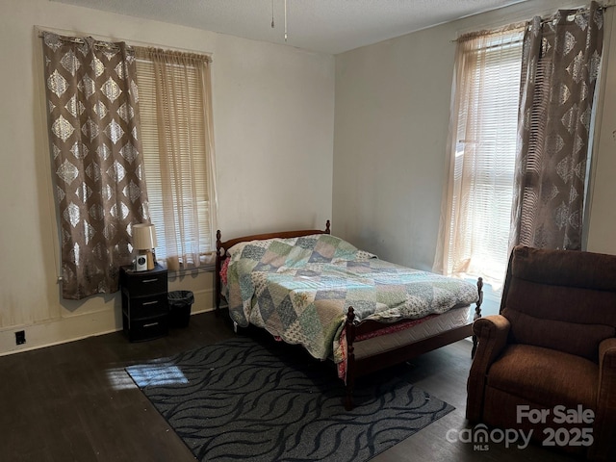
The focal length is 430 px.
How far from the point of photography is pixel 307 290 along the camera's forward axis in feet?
10.1

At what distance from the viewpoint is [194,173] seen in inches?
158

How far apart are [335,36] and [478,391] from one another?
10.9ft

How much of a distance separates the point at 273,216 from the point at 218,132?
106 cm

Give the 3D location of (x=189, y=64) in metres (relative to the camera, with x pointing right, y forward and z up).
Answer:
(-1.08, 3.89, 1.52)

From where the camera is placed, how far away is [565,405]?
2.21 metres

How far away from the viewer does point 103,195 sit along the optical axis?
348 cm

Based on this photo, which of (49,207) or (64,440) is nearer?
(64,440)

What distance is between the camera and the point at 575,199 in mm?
2867

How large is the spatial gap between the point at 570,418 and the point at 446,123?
246 cm

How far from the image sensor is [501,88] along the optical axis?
10.8ft

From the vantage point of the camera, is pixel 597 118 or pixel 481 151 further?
pixel 481 151

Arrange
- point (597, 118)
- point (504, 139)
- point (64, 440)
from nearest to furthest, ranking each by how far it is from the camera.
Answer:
point (64, 440) → point (597, 118) → point (504, 139)

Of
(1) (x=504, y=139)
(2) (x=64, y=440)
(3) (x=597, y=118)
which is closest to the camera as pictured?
(2) (x=64, y=440)

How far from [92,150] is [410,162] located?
9.17 ft

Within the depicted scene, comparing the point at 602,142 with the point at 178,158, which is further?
the point at 178,158

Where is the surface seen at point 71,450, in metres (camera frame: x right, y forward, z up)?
(-1.25, 2.27, -1.17)

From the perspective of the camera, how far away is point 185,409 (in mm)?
2645

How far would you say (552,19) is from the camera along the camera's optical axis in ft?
9.53

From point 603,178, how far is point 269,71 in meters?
3.12

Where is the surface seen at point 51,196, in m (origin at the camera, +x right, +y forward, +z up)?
(-2.03, 3.39, 0.27)

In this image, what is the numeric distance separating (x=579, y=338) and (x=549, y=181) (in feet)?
3.52

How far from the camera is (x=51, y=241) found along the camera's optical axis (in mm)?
3438
